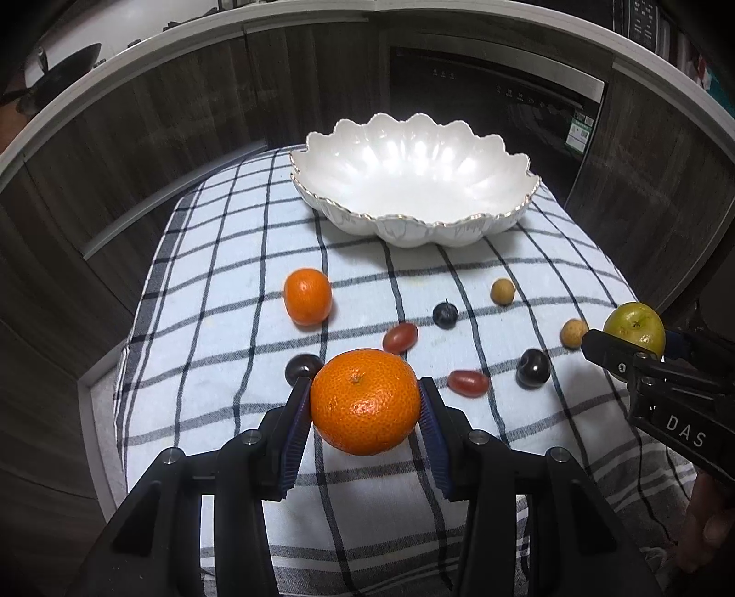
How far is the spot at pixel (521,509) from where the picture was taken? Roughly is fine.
14 centimetres
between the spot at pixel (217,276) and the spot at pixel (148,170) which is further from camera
the spot at pixel (148,170)
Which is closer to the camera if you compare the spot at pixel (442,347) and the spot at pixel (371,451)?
the spot at pixel (371,451)
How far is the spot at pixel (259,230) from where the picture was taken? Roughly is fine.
30 centimetres
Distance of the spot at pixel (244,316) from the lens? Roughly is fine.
24 centimetres
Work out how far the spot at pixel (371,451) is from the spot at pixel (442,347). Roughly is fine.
13 centimetres
